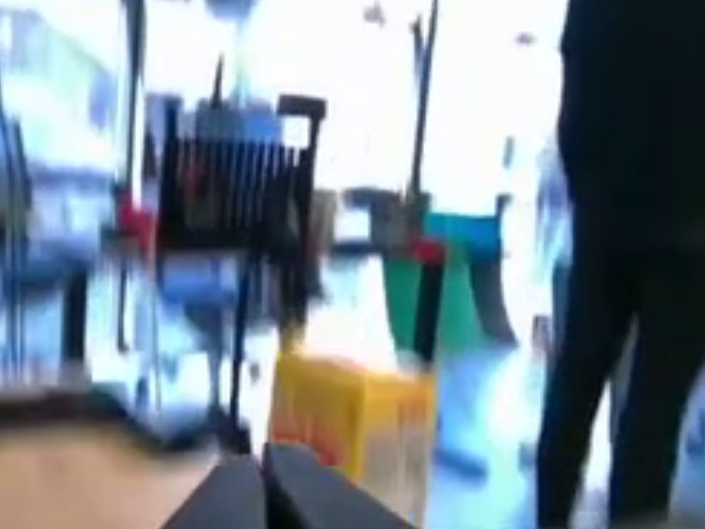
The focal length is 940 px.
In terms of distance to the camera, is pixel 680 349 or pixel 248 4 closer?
pixel 680 349

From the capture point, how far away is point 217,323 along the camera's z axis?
3562 millimetres

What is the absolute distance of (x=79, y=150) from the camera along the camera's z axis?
3.61m

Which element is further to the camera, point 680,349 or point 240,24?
point 240,24

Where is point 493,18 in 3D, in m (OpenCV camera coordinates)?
(0.598, -1.091, 4.415)

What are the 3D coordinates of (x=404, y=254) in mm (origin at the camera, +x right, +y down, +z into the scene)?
(160, -31, 3272)

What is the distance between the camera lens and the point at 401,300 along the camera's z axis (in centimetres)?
375.0

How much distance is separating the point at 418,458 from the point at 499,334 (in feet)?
12.12

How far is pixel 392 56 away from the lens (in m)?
4.21

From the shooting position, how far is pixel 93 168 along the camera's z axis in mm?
3648

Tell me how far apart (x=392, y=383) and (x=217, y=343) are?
3.22 metres

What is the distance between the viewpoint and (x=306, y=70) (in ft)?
13.17

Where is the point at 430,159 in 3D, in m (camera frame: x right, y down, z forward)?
(0.337, -0.485, 4.544)

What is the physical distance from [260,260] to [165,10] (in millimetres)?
1461

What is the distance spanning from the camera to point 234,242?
8.727 feet

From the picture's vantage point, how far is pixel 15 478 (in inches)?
26.12

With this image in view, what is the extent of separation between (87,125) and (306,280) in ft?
3.89

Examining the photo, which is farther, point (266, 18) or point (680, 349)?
point (266, 18)

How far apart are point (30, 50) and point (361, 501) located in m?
3.70

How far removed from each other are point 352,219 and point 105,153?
1.06m

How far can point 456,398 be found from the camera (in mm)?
3926
